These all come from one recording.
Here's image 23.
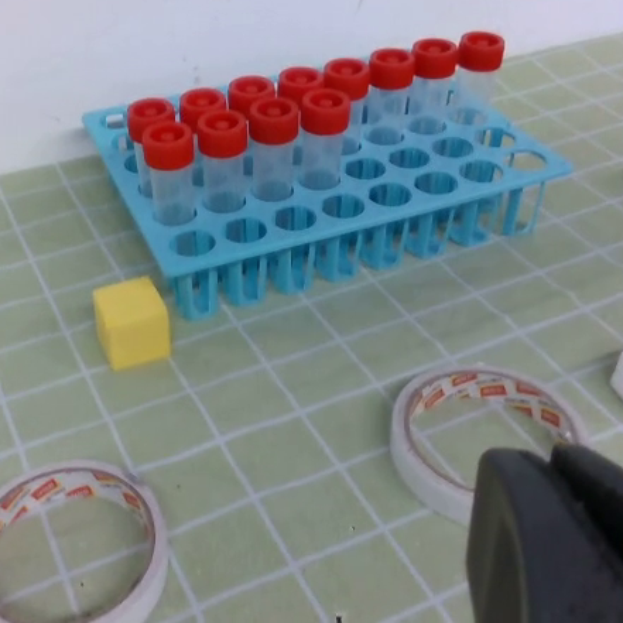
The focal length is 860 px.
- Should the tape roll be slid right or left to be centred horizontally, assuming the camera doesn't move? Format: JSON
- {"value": "right"}
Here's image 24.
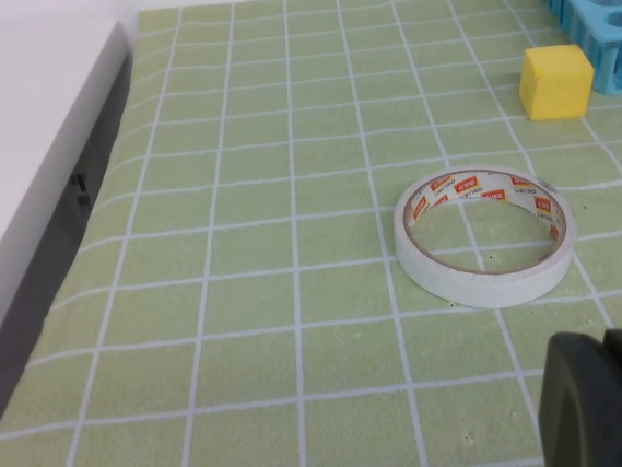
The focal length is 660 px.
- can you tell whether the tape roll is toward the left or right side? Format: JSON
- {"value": "right"}
